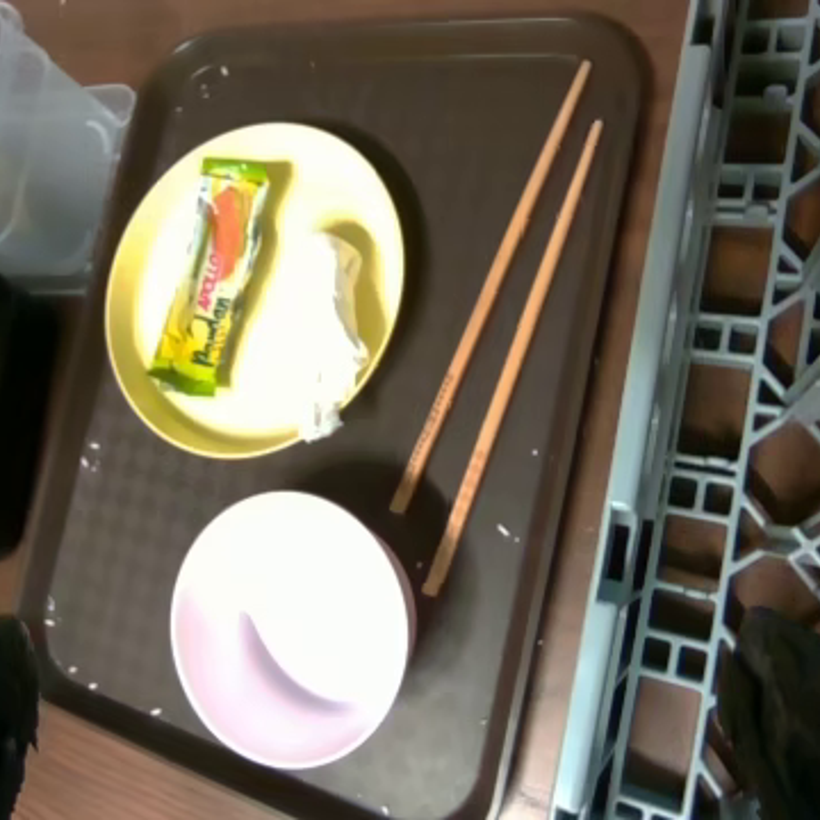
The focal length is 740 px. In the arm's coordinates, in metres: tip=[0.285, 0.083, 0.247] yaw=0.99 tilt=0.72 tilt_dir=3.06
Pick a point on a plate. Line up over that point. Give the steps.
Plate: at (272, 406)
Spot straight below the gripper: (594, 588)
Offset right in the image ≈ -0.162 m
Offset up in the image ≈ 0.090 m
Image right, in the arm's axes = (cos(yaw), sin(yaw)) = (cos(0.99), sin(0.99)) = (0.549, 0.836)
Image up, in the arm's axes = (-sin(yaw), cos(yaw)) = (-0.836, 0.549)
Move = offset right × image right + offset up × image up = -0.162 × (0.549, 0.836) + 0.090 × (-0.836, 0.549) = (-0.164, -0.086) m
Target = tip + move = (0.285, 0.083) + (-0.164, -0.086) = (0.121, -0.003) m
Distance to move = √((-0.164)² + (-0.086)²) = 0.185 m
Lined up before the move (within 0.02 m)? 0.185 ≥ 0.02, so no
